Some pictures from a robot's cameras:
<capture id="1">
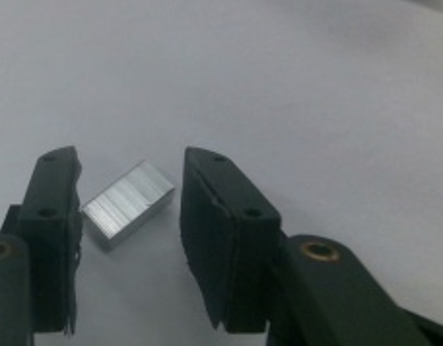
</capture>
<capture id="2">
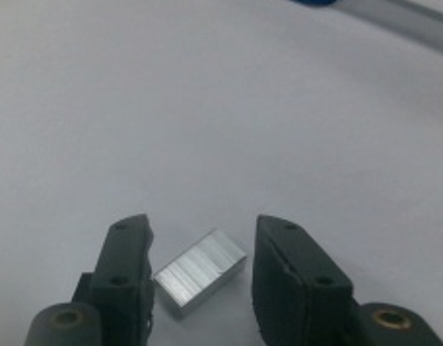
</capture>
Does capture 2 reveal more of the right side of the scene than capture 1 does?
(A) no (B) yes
(A)
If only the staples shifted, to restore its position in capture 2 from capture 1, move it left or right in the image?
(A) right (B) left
(A)
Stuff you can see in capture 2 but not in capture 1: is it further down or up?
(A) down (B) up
(B)
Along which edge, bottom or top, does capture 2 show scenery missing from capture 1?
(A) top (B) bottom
(A)
